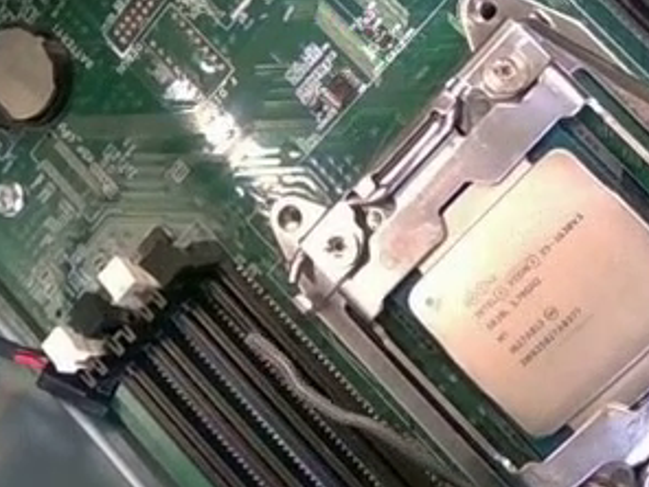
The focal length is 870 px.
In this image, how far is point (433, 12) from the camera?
6.57 inches

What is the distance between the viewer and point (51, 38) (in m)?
0.196

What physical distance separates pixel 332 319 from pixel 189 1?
7.3 cm

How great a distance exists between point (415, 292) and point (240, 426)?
0.164ft

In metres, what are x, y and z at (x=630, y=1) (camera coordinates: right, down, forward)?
(0.054, -0.043, 0.151)

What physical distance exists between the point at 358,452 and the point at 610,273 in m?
0.064

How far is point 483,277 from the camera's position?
15.9 centimetres

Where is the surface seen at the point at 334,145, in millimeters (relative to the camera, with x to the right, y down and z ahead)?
(2, -20, 176)

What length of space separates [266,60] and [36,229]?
0.068 meters

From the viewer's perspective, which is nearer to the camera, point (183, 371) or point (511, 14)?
point (511, 14)

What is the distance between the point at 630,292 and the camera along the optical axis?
15.0 centimetres

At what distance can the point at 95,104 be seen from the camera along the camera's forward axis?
0.640 ft

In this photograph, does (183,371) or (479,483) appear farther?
(183,371)

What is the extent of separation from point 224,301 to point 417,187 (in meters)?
0.049

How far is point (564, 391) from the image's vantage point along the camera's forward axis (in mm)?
155

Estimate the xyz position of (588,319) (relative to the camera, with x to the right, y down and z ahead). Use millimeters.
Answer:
(48, 14, 152)

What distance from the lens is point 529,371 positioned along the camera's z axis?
15.7 cm

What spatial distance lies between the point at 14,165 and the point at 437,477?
0.118m

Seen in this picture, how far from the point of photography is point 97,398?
0.619ft

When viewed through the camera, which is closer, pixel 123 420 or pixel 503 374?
pixel 503 374

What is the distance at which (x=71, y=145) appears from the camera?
198 millimetres
